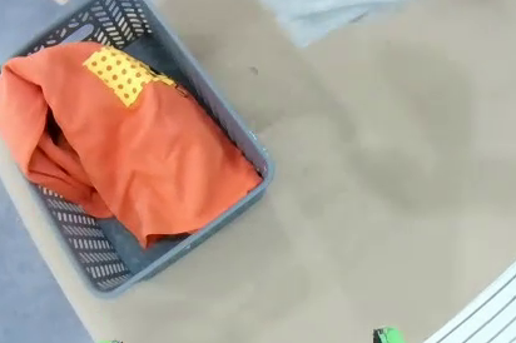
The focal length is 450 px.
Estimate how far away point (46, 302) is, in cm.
143.9
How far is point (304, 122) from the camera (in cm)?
56.5
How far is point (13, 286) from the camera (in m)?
1.455
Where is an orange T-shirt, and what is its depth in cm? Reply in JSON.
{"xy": [124, 144], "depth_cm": 48.8}
